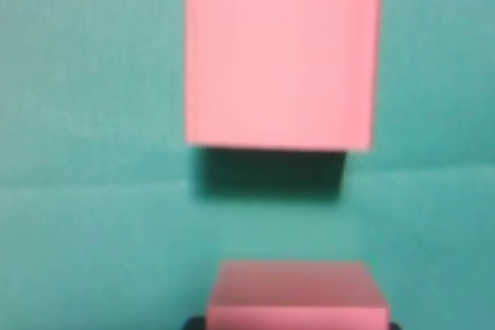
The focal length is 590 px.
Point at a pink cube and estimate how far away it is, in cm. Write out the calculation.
Pixel: (283, 17)
Edge pixels: (186, 42), (377, 49)
Span in the image = sqrt((377 - 186)**2 + (49 - 42)**2) = 191 px
Actual span ~ 3.0 cm
Depth = focal length * actual span / span in the image = 590 * 3.0 / 191 = 9.3 cm
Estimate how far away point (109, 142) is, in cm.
12.1
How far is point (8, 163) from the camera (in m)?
0.121
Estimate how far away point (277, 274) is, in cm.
11.6
